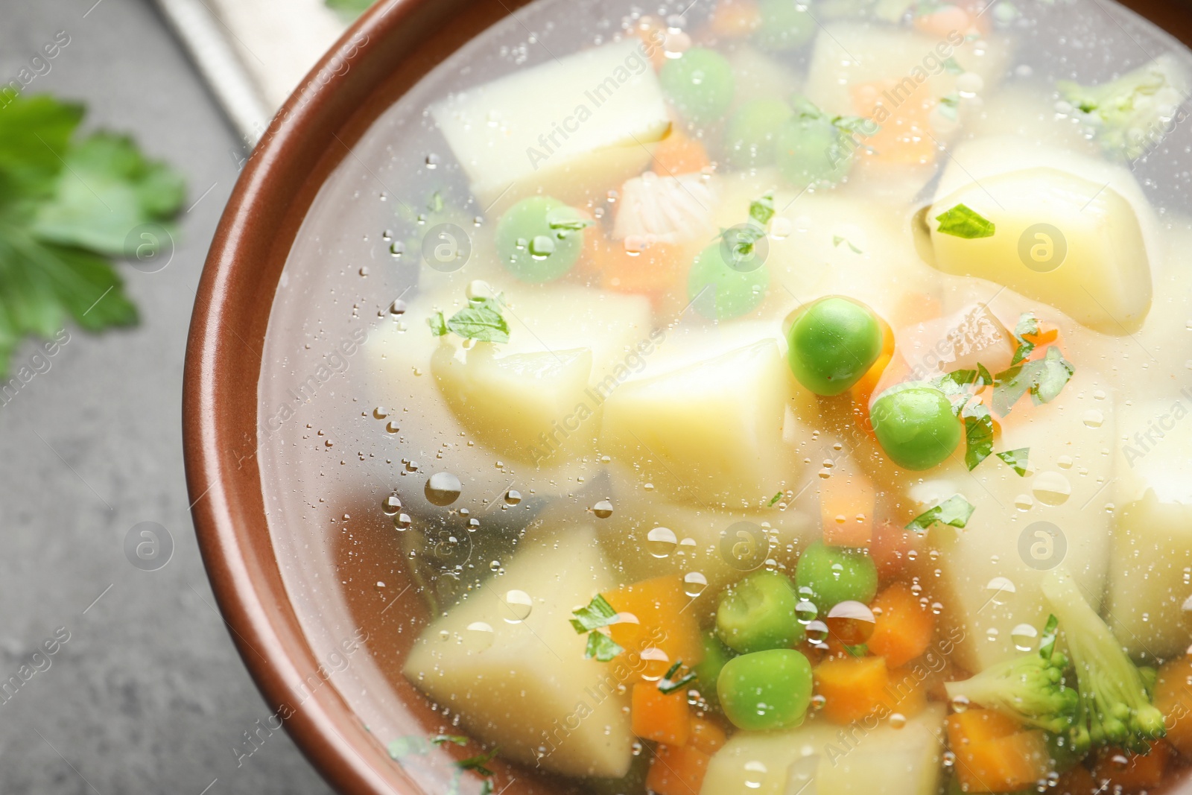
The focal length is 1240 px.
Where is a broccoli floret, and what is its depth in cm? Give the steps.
Pixel: (1102, 676)
Endpoints: (1055, 568), (1136, 752)
Size in pixels = √((1136 - 1055)² + (752 - 568)²) = 201 px
Real size ≈ 1.7 cm
Distance from the camera = focal length × real size / size in pixels = 1240 × 1.7 / 201 = 10.5 cm
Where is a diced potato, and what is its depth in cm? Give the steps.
Pixel: (1023, 522)
Endpoints: (956, 661), (1097, 375)
Size in pixels = √((1097 - 956)² + (661 - 375)²) = 319 px
Real size ≈ 2.8 cm
Distance from the camera = focal length × real size / size in pixels = 1240 × 2.8 / 319 = 10.9 cm
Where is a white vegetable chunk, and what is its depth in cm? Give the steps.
Pixel: (532, 663)
Endpoints: (510, 562), (565, 773)
Size in pixels = √((565 - 510)² + (773 - 562)²) = 218 px
Real size ≈ 1.9 cm
Distance from the camera = focal length × real size / size in pixels = 1240 × 1.9 / 218 = 10.8 cm
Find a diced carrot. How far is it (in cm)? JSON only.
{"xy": [655, 628], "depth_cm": 11.0}
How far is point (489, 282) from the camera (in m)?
0.117
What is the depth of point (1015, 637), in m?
0.108
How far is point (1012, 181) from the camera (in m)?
0.116
